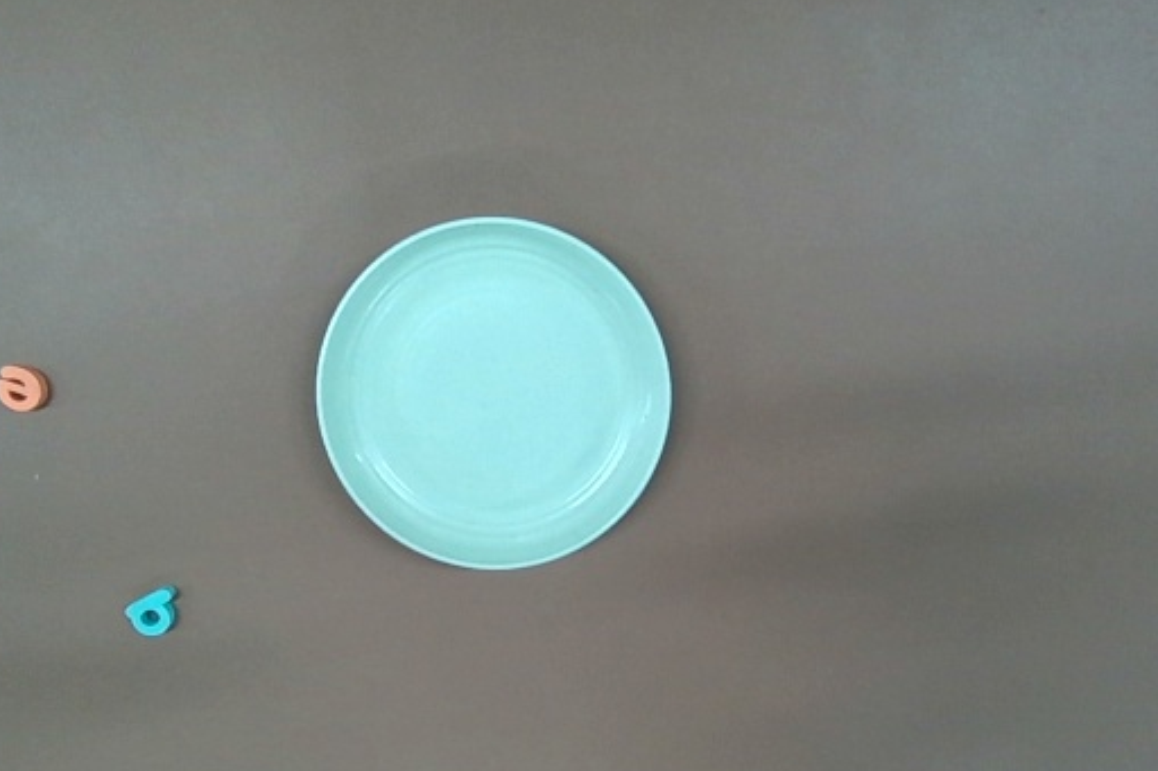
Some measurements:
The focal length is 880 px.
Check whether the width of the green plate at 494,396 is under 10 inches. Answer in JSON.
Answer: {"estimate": true}
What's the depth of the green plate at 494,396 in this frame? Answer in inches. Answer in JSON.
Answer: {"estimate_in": 20.1}
